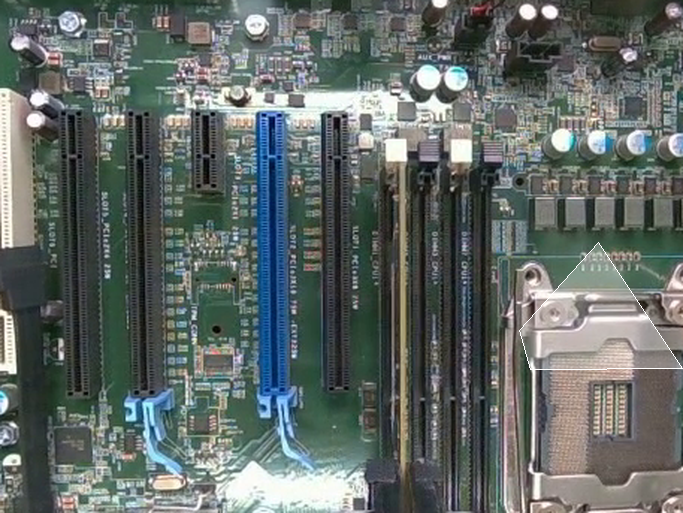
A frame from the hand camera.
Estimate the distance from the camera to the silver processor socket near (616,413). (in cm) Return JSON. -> {"result_cm": 20.0}
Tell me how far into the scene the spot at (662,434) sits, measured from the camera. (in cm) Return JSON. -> {"result_cm": 19.9}
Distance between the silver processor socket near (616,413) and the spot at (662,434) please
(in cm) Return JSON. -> {"result_cm": 1.9}
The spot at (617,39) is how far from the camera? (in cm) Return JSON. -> {"result_cm": 20.0}
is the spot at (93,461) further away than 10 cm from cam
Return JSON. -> {"result": true}
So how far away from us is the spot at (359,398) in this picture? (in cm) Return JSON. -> {"result_cm": 19.9}
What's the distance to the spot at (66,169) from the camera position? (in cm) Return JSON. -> {"result_cm": 19.2}
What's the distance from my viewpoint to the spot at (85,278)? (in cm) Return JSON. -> {"result_cm": 19.3}
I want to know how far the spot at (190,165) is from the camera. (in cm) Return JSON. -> {"result_cm": 19.8}
